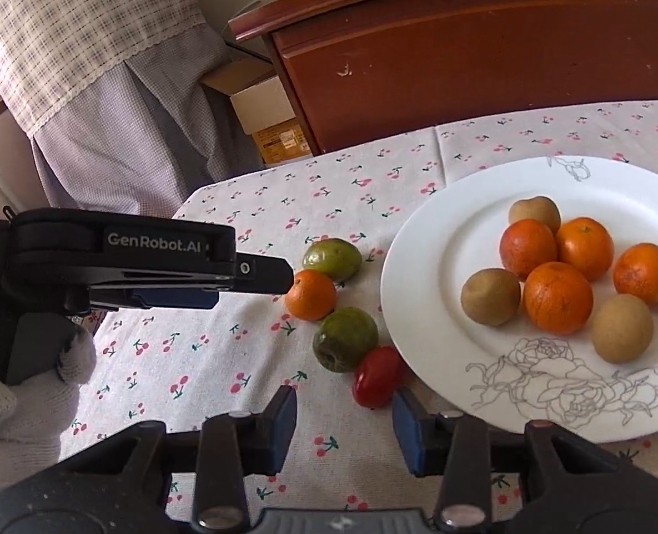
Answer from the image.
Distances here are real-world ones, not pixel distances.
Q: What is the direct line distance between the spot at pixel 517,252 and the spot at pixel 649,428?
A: 102 millimetres
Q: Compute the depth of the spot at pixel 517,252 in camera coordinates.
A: 182 millimetres
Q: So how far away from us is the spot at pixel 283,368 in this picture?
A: 218 millimetres
